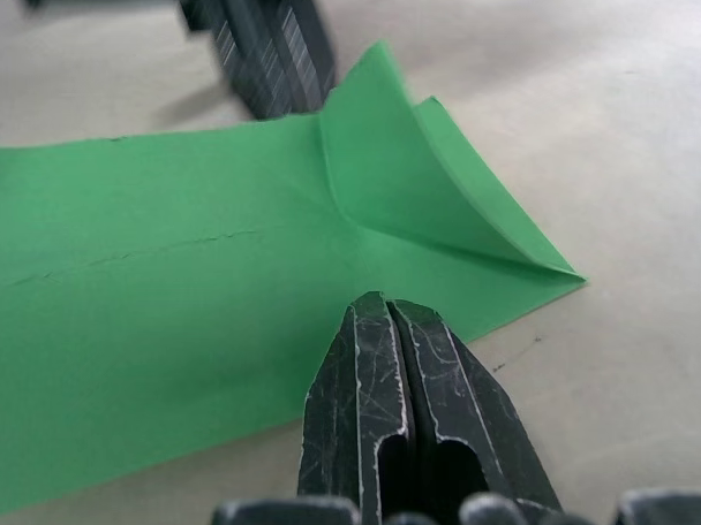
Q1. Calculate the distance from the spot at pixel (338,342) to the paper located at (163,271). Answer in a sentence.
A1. It's about 2.3 inches.

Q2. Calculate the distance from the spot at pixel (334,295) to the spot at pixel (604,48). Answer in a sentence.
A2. It's about 5.4 inches.

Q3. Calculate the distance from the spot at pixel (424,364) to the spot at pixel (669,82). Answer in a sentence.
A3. It's about 5.6 inches.

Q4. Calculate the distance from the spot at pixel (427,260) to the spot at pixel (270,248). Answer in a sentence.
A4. It's about 1.6 inches.

